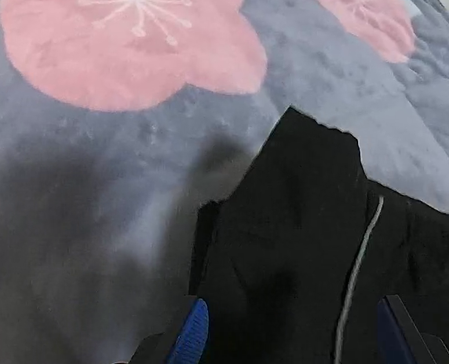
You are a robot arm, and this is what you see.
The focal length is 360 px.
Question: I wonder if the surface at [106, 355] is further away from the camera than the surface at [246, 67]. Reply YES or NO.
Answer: NO

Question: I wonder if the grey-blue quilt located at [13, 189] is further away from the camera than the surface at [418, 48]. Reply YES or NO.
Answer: NO

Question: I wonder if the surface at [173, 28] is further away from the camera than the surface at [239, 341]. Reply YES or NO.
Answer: YES

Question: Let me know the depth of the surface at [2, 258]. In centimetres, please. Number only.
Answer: 17.9

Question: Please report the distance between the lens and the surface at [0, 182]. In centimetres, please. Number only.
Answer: 19.0

